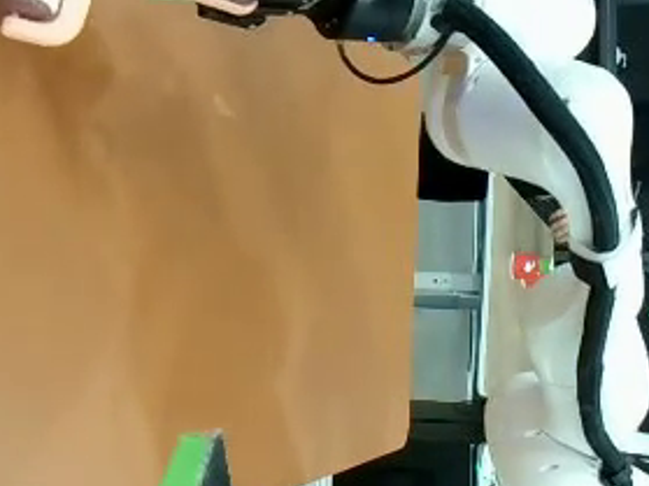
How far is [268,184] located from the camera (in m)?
0.85

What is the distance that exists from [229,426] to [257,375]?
7.1 centimetres

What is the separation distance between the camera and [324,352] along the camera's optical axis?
3.212ft

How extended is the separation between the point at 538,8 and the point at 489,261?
1534mm

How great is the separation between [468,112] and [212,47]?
0.844 feet

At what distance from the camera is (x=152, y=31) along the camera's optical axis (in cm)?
64.9

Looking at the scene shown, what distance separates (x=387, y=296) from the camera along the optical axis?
1.19 m

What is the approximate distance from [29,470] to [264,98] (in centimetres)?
44.7

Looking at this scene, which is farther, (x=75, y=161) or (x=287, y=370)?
(x=287, y=370)

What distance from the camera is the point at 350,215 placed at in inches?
41.56

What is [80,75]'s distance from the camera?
57.1cm

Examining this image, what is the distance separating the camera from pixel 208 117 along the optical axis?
0.73 m

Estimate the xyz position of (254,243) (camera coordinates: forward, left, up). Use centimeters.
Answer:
(82.6, 6.9, 0.0)

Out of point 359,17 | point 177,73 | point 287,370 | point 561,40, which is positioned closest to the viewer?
point 359,17

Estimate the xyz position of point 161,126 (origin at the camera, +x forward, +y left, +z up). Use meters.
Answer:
(0.668, 0.132, 0.092)

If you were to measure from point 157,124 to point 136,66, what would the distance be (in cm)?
5.2

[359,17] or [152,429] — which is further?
[152,429]

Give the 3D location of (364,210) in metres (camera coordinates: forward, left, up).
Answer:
(1.102, -0.051, 0.042)

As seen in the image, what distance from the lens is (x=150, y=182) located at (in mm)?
658

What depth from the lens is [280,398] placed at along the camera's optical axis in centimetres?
87.2

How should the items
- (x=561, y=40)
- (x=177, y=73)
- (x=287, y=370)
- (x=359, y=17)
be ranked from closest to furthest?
(x=359, y=17) → (x=561, y=40) → (x=177, y=73) → (x=287, y=370)

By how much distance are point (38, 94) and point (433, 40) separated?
27.7 cm
